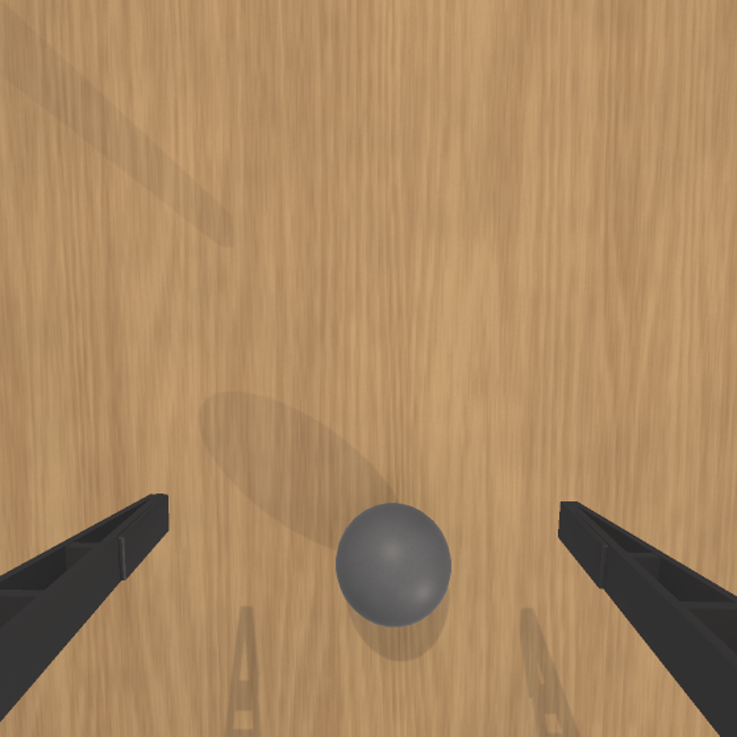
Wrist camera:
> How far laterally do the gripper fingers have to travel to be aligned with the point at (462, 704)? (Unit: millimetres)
right by 40 mm
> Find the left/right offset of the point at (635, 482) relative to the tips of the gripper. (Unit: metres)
right by 0.107 m
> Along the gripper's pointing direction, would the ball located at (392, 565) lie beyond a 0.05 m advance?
no
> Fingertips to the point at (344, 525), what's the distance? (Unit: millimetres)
73 mm
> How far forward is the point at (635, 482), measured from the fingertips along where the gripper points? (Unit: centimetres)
6.3 cm
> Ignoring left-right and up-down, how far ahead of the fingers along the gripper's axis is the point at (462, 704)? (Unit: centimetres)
5.9 cm
